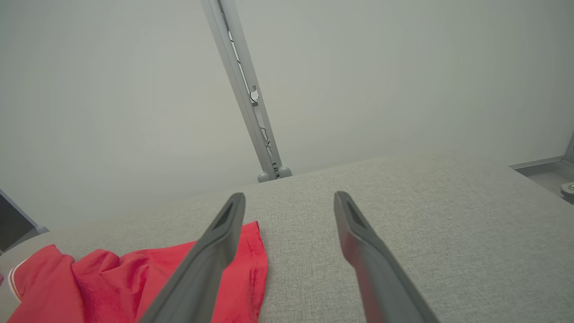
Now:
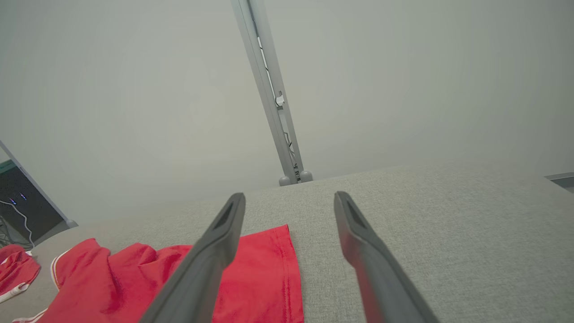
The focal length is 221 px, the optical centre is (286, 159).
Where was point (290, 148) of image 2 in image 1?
[268, 143]
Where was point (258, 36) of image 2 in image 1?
[228, 30]
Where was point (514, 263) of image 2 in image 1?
[475, 253]
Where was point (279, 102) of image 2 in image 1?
[254, 98]
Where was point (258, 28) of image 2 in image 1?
[228, 22]
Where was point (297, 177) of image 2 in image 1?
[277, 174]
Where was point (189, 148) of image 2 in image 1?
[162, 146]
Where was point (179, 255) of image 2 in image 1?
[146, 259]
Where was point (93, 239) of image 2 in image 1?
[53, 246]
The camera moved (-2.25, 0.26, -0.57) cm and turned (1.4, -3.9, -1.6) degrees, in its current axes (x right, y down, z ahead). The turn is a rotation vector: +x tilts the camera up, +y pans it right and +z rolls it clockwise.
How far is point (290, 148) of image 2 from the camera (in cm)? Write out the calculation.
In image 1: (268, 143)
Lens distortion: small
With the camera's turn undone = (268, 143) rotated by (-1.4, 3.9, 1.6) degrees = (283, 148)
Shift in x = 283 - 290 = -7 px, too small to triangulate
Estimated depth ≈ 69.4 cm
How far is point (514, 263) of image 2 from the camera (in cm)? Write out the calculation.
In image 1: (475, 253)
Lens distortion: too large to triangulate
Estimated depth ≈ 19.8 cm
